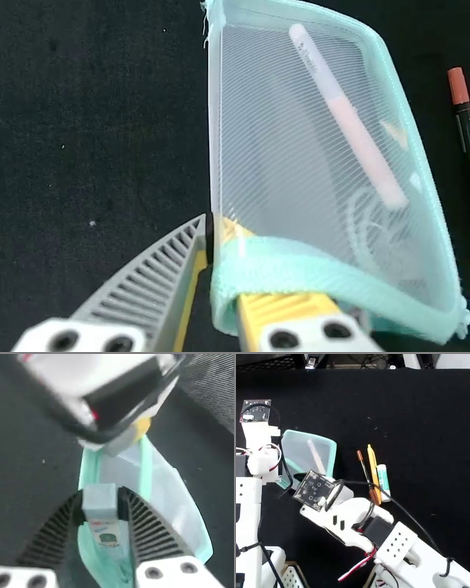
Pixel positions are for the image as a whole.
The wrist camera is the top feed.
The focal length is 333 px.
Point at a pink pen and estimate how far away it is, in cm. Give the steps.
Position in the image: (352, 133)
Edges: (291, 26), (400, 208)
Size in the image = √((400 − 291)² + (208 − 26)²) = 212 px
True size ≈ 12.2 cm
Distance from the camera = focal length × true size ÷ size in the image = 333 × 12.2 ÷ 212 = 19.2 cm
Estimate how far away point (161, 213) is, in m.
0.240
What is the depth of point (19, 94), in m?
0.238
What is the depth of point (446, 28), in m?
0.243
